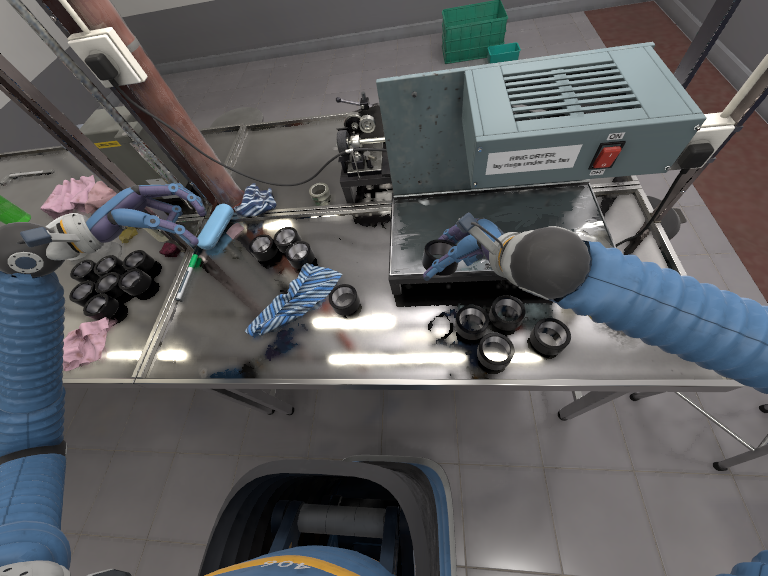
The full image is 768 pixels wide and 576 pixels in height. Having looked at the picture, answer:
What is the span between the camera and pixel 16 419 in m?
0.595

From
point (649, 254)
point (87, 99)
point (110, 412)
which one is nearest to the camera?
point (649, 254)

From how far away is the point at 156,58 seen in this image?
10.807 ft

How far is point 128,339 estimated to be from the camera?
820 mm

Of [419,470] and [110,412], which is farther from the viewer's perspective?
[110,412]

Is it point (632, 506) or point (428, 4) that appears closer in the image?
point (632, 506)

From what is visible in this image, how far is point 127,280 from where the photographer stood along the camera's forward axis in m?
0.899

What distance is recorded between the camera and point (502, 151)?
0.478 m

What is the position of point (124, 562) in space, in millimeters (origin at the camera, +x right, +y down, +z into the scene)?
(-988, 1045, 1229)

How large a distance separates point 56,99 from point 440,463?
13.047 feet

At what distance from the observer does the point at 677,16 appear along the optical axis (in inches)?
98.12

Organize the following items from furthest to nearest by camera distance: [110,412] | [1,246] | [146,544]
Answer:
1. [110,412]
2. [146,544]
3. [1,246]

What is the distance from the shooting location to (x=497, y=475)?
1.196 m

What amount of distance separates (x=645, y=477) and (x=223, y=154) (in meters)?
1.890

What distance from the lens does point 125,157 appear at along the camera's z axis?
89.9 cm

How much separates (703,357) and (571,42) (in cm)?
325.9

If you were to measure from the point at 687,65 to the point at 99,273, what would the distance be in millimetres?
1485

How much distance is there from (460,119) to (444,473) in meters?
1.090

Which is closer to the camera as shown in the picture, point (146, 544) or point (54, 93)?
point (146, 544)

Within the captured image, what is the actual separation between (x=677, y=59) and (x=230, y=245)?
10.581 ft

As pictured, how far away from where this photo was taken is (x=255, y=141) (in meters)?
1.187

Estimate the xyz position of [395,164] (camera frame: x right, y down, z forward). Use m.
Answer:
(0.026, -0.284, 0.742)

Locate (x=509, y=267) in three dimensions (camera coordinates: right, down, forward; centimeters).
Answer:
(16.5, -2.7, 42.4)
